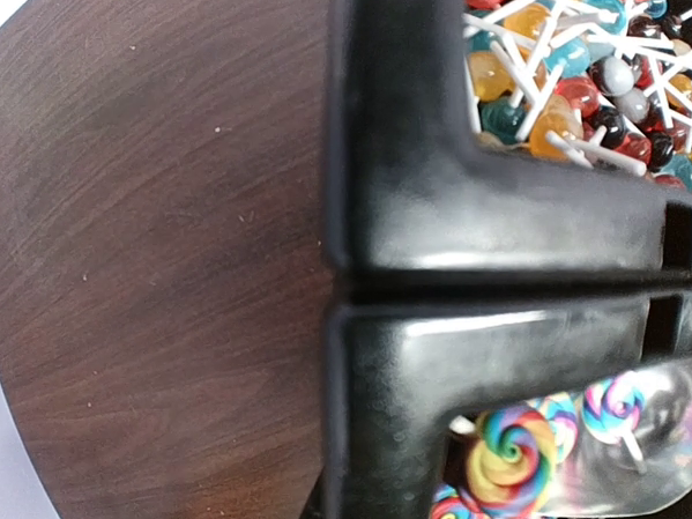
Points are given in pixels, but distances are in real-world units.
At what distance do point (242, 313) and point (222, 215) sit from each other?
0.055 meters

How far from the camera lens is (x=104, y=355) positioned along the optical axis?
0.214 m

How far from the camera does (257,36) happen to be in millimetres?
209

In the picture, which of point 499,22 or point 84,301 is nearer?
point 499,22

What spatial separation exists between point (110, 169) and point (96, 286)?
0.076 m

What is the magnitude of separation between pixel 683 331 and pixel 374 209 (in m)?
0.047

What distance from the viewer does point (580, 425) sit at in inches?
4.17

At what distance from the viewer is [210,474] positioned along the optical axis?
0.201 meters

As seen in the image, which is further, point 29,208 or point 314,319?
point 29,208

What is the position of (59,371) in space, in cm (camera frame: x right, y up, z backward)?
(-20.7, -7.8, -21.9)

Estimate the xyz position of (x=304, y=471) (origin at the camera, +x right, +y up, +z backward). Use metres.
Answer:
(-0.024, -0.117, -0.193)

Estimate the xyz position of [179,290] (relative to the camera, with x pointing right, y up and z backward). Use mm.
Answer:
(-95, -17, -208)

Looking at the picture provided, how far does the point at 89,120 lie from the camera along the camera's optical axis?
22.4 centimetres

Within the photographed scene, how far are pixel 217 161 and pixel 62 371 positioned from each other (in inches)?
7.32

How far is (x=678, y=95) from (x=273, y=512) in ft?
0.939

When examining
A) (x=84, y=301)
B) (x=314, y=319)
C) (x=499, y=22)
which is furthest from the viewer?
(x=84, y=301)

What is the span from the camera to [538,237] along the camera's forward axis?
37 mm

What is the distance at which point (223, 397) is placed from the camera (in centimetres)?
20.1

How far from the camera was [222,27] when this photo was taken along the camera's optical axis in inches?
8.40

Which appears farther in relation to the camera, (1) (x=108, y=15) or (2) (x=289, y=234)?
(1) (x=108, y=15)

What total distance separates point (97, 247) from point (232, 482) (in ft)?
0.554

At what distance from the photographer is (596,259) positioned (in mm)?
38

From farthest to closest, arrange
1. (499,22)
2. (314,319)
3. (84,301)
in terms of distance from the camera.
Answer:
(84,301), (314,319), (499,22)
